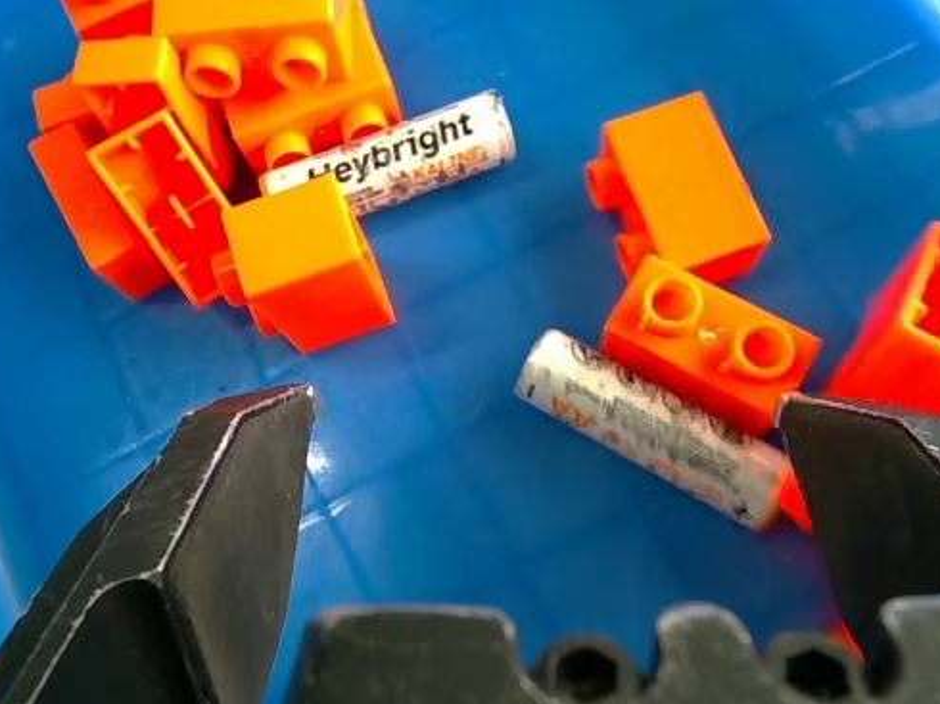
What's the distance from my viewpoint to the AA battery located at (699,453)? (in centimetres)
Roughly 12.0 centimetres.
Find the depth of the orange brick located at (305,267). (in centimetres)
Close to 11.4 centimetres.
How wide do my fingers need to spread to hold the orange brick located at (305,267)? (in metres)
Best guess: 0.020 metres.
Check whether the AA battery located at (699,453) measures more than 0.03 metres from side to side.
No.
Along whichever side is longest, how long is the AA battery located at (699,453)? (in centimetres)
Roughly 4.4 centimetres at its longest.
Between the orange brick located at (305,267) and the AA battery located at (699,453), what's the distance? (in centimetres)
My estimate is 6.7 centimetres.
